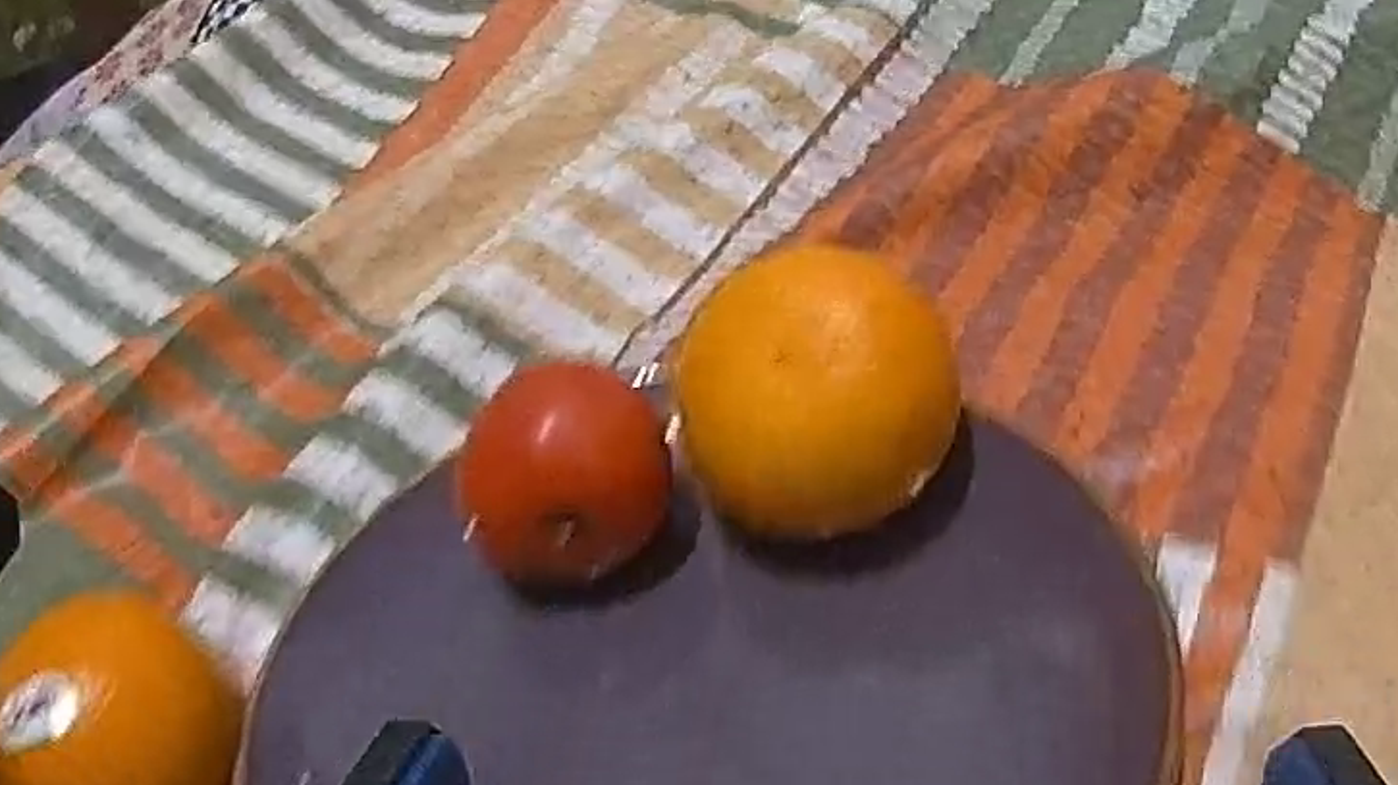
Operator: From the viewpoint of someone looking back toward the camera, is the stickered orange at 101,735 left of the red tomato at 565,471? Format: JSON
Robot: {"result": "no"}
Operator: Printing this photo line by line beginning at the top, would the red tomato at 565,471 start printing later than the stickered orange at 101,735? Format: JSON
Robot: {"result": "no"}
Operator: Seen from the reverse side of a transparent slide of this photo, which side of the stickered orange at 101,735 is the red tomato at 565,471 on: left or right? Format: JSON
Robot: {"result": "left"}
